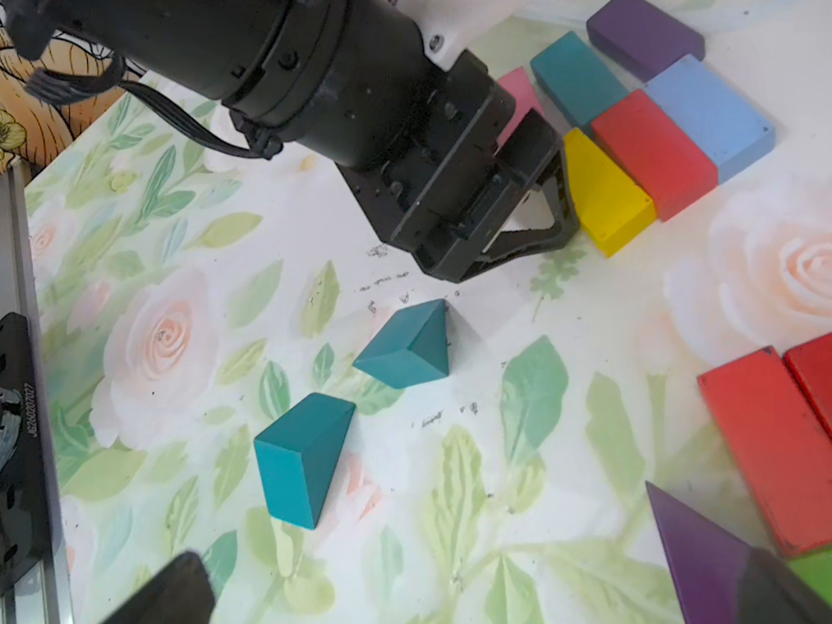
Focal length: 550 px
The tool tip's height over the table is 5.3 inches.
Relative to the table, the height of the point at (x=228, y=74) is 6.0 inches.
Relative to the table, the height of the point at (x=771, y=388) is 0.6 inches.
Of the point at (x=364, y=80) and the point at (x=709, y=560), the point at (x=364, y=80) is higher.
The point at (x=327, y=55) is 5.4 inches above the table.
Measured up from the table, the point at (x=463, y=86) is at 4.1 inches.
